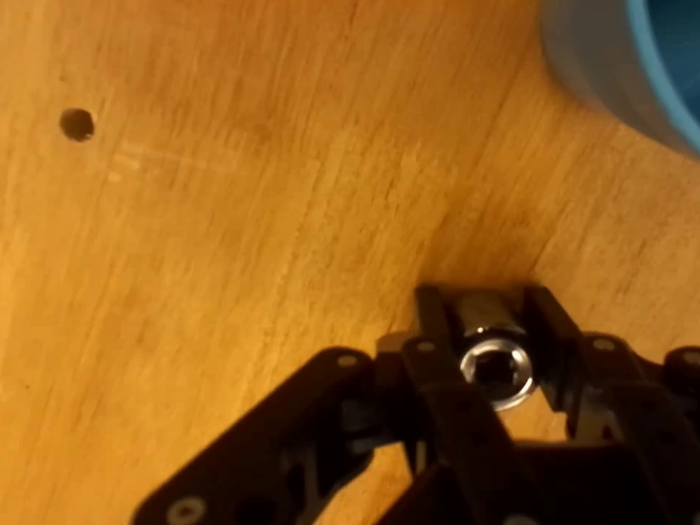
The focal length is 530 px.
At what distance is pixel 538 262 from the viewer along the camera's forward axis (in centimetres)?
16.4

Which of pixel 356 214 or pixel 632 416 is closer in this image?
pixel 632 416

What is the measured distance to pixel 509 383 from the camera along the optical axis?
0.484ft

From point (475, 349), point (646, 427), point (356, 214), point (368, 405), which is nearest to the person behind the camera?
point (646, 427)

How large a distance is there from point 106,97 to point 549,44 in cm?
12.6

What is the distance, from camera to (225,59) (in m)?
0.155

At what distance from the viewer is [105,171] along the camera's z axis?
16.9 cm

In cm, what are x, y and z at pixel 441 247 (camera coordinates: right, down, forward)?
(2.9, -0.5, 16.6)

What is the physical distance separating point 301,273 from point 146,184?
54 millimetres

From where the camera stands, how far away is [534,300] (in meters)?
0.155

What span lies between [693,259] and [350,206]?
10.8cm

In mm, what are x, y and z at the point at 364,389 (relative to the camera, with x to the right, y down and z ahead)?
(3, 27, 115)

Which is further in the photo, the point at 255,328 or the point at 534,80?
the point at 255,328

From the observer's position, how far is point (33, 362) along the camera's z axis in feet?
0.627

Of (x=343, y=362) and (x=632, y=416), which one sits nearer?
(x=632, y=416)

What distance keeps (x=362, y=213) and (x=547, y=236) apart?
2.28 inches

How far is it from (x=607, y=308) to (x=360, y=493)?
4.35 inches

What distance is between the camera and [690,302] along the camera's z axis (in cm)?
16.3

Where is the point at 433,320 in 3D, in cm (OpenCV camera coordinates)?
(2.3, 1.6, 14.3)

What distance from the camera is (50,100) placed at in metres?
0.164

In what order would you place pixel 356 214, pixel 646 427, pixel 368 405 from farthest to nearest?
pixel 356 214 → pixel 368 405 → pixel 646 427

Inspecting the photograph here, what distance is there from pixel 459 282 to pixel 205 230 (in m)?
0.081

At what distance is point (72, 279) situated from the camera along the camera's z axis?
0.181 meters
